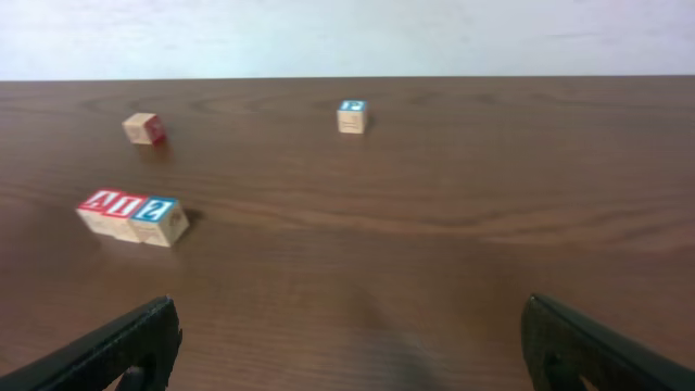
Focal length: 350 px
A gripper closing on the block at pixel 158,221 needs an opening of about 3.9 centimeters.
The depth of the block at pixel 158,221 is 28.9 centimeters.
